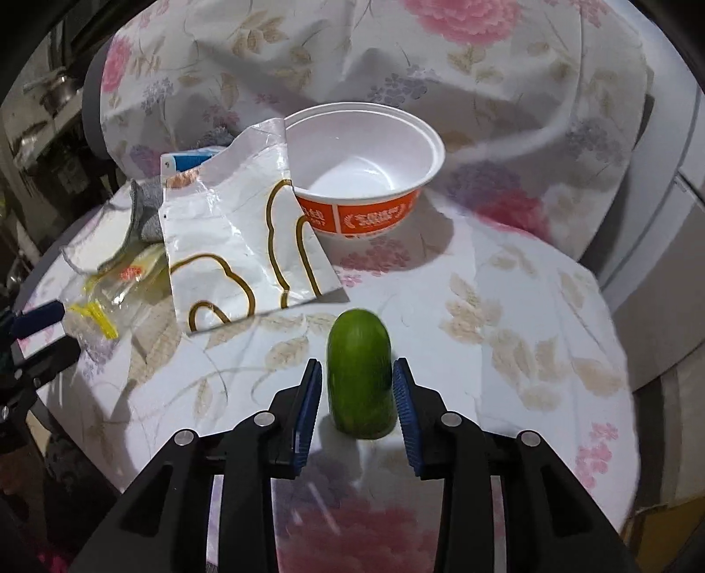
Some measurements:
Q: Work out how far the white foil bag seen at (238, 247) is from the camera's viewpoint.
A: 18.5 centimeters
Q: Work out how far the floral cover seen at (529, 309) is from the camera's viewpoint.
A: 17.9 centimeters
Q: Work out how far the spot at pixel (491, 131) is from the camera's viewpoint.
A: 19.3 centimeters
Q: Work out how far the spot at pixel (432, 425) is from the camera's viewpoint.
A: 7.4 centimeters
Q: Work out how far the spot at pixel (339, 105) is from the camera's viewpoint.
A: 21.1 centimeters
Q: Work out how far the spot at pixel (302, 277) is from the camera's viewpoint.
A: 18.1 centimeters
